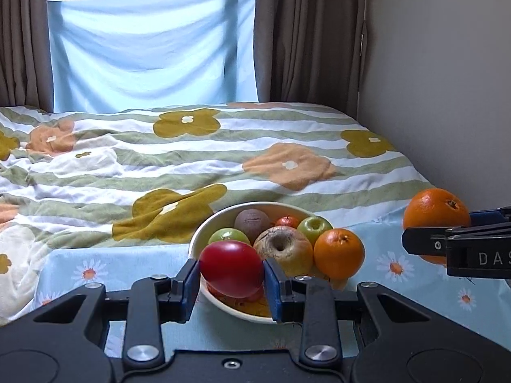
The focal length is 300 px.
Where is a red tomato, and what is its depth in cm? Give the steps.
Position in the image: (231, 265)
Opposite edges: (231, 240), (231, 297)
Size in pixels = 297 - 240 = 57 px
Real size ~ 2.8 cm
Depth = focal length * real size / size in pixels = 300 * 2.8 / 57 = 14.7 cm
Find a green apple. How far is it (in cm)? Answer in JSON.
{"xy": [314, 225], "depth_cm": 37.6}
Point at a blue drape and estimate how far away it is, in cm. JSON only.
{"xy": [166, 47], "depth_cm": 139.9}
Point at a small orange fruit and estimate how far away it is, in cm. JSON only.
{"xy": [339, 250], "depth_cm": 31.0}
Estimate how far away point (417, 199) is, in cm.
18.7
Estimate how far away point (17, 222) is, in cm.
69.5
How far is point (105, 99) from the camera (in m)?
1.480
